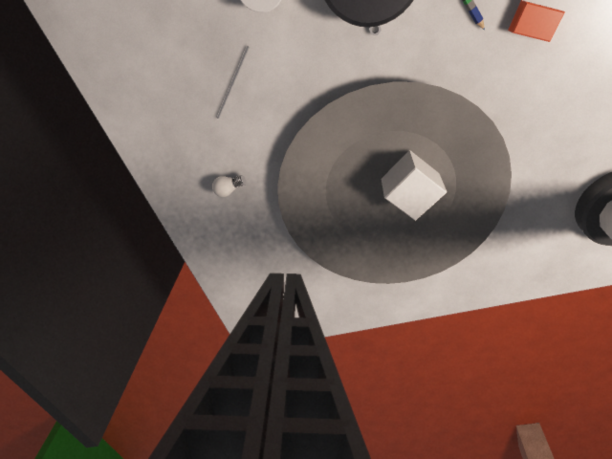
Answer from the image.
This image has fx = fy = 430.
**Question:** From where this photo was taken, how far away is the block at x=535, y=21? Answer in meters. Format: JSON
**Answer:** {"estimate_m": 0.365}

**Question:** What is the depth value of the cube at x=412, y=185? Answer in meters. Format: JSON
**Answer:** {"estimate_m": 0.423}

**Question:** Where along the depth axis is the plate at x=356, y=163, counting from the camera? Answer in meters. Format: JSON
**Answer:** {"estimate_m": 0.460}

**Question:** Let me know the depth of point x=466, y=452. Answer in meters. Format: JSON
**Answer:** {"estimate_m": 2.103}

